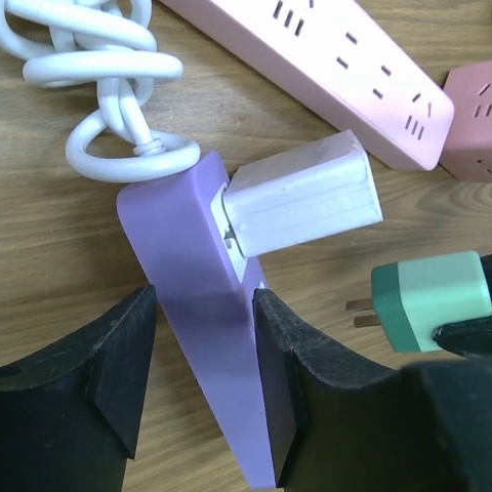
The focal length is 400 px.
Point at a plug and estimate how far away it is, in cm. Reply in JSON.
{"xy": [423, 294], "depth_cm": 16.6}
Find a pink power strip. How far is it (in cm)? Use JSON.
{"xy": [323, 50], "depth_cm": 18.1}
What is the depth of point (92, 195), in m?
0.172
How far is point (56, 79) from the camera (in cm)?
12.8
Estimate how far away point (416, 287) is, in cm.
16.9
